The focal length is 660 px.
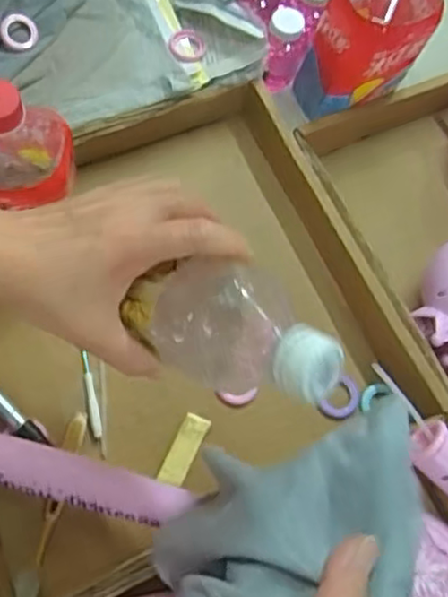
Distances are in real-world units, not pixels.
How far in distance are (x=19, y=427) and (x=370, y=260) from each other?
0.324m

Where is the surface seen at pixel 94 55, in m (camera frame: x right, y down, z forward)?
(-0.125, -0.236, 0.606)

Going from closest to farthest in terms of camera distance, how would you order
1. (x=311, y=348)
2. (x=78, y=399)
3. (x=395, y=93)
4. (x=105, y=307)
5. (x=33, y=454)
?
(x=311, y=348)
(x=105, y=307)
(x=33, y=454)
(x=78, y=399)
(x=395, y=93)

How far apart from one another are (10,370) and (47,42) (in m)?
0.315

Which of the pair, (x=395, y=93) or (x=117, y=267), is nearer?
(x=117, y=267)

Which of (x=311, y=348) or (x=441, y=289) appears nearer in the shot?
(x=311, y=348)

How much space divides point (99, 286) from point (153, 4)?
0.409 metres

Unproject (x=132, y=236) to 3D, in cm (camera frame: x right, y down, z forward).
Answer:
(-4.8, -3.3, 33.8)

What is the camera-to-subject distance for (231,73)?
614 mm

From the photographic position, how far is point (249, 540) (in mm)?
362

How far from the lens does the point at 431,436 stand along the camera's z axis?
50.4 centimetres

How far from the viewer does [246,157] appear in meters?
0.679

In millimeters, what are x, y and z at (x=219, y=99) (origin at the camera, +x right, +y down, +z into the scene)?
(-4, -193, 622)

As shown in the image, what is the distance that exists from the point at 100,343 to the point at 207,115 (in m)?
0.349

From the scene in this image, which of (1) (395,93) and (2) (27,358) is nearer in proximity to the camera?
(2) (27,358)

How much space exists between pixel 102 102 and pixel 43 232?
0.290 metres

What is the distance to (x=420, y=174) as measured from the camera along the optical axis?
2.240ft

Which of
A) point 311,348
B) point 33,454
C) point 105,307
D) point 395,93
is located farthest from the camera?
point 395,93

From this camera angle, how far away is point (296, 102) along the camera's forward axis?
68.8 cm

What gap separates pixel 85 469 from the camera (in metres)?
0.497

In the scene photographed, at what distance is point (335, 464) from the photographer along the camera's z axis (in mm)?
365

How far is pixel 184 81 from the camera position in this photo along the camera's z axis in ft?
1.987

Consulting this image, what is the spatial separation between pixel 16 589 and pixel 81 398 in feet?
0.473
